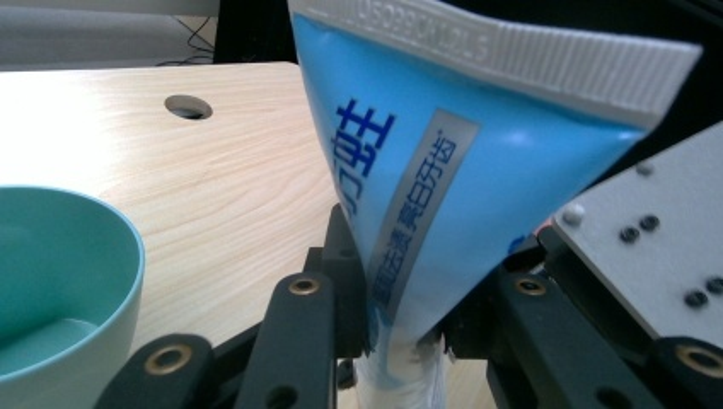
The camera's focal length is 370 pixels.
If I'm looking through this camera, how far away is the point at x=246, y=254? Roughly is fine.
The estimated depth of the point at x=246, y=254 from the camera is 31 cm.
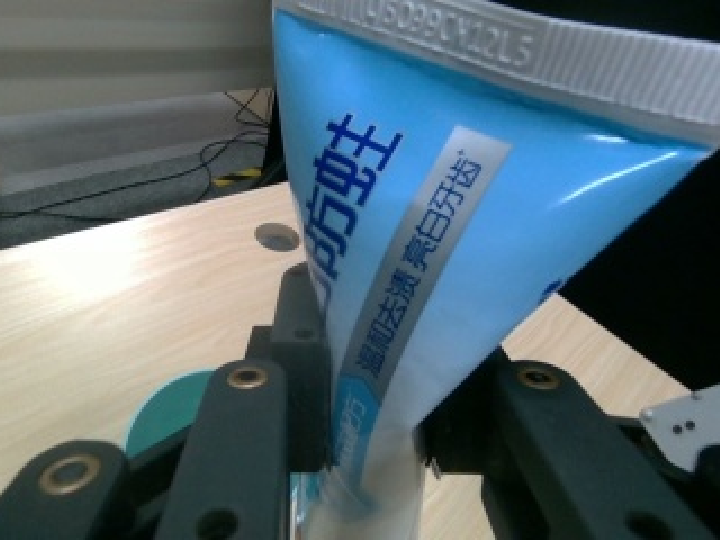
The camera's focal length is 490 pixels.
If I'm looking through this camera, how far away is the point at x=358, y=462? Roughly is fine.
The estimated depth of the point at x=358, y=462 from the camera is 8 cm.
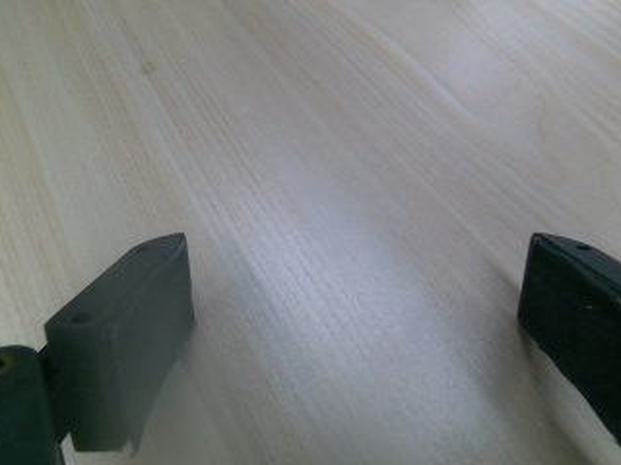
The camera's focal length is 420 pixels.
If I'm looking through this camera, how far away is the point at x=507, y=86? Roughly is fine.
The estimated depth of the point at x=507, y=86 from the camera is 14 cm.
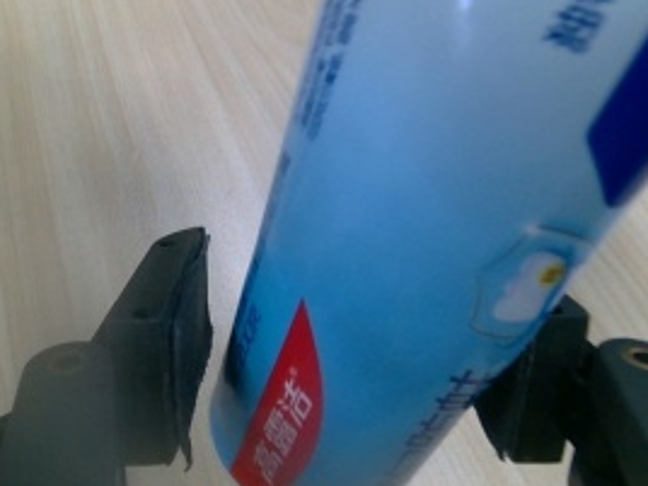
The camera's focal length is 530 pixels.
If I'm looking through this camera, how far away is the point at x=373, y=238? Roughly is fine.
The estimated depth of the point at x=373, y=238 from the camera is 6 cm.
